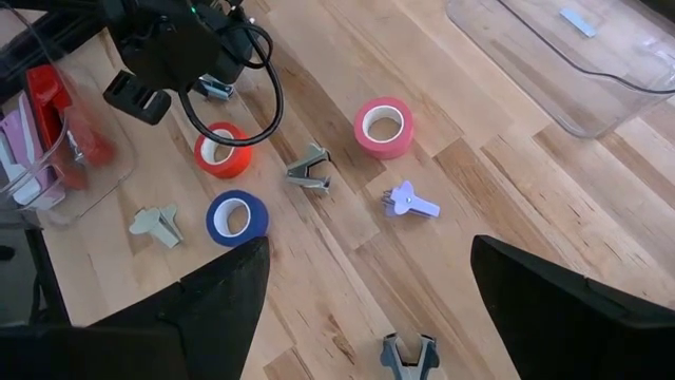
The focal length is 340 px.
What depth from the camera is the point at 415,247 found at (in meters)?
0.344

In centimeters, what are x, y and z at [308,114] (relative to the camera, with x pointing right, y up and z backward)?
(-4.2, 9.1, -40.8)

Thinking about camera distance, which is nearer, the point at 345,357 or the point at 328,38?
the point at 345,357

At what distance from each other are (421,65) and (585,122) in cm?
18.0

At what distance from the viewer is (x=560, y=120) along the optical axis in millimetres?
346

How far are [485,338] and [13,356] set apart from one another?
341 millimetres

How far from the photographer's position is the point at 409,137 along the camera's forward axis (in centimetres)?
35.6

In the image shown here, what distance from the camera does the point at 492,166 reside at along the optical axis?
0.349 m

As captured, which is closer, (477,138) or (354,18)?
(477,138)

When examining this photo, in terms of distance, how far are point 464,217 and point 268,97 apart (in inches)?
10.72

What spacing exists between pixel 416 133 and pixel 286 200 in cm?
16.2

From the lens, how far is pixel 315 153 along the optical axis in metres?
0.365

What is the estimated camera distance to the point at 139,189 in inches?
16.91

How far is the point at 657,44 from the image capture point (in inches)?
13.54

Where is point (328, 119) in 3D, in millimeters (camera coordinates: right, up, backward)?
(-18, 83, -401)

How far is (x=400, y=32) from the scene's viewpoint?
0.413 meters

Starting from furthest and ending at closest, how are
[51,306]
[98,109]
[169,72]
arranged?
[98,109] → [51,306] → [169,72]

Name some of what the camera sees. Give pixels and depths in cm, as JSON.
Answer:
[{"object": "grey staple remover", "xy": [427, 359], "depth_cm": 29.5}]
